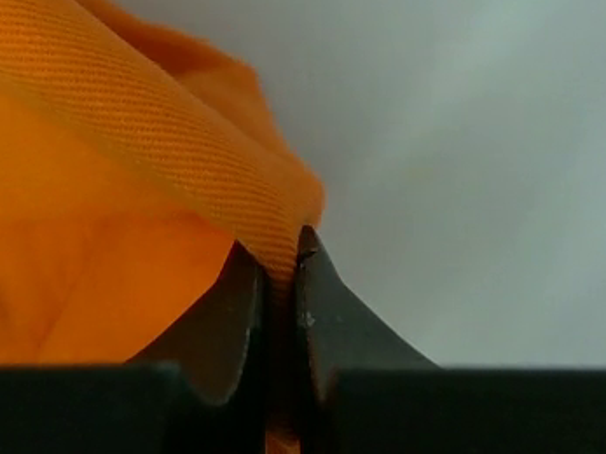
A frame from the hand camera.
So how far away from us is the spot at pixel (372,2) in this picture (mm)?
279 mm.
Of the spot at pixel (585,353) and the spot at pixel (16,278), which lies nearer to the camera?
The spot at pixel (16,278).
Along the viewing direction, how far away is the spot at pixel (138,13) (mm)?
261 mm.
